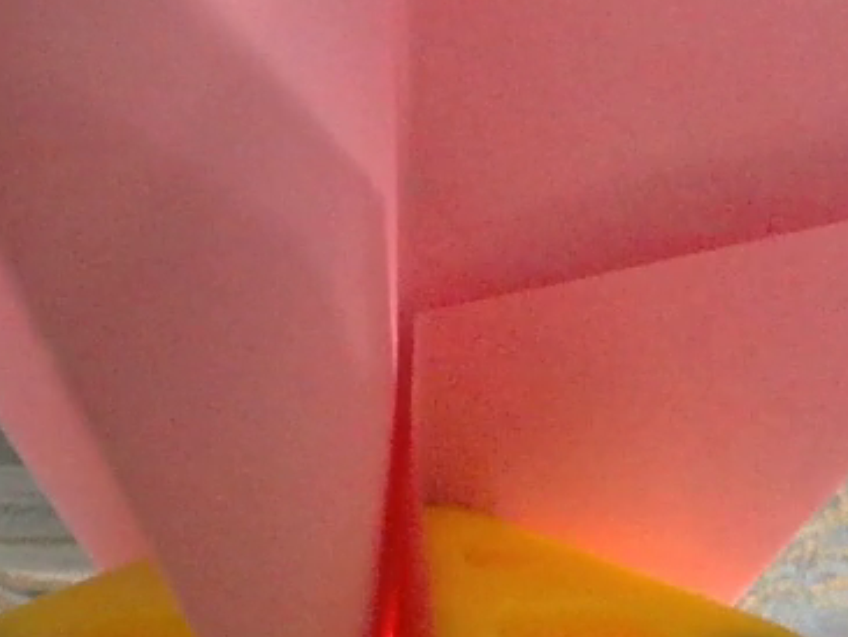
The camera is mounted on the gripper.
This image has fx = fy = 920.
Gripper-frame vertical error to the paper at pixel (249, 10)? Tell me briefly.
Answer: Go 0.054 meters up.
How far laterally do the gripper fingers have to travel to be aligned with the paper at pixel (249, 10)? Tell me briefly.
Answer: My estimate is 0.010 meters left.
How much approach distance remains between the fingertips and the paper at pixel (249, 10)? Tell me briefly.
Answer: I'd say 0.009 meters.
